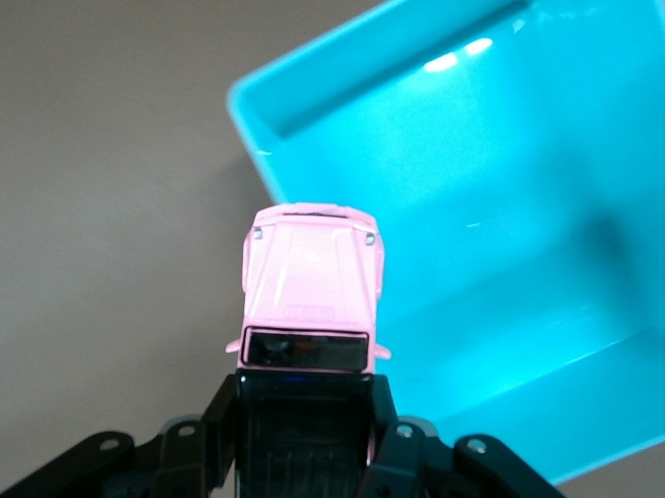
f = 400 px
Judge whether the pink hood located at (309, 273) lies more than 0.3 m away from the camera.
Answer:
No.
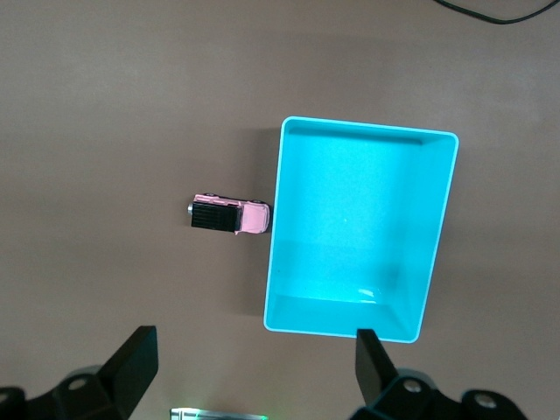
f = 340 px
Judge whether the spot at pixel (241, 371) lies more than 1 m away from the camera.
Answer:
No.
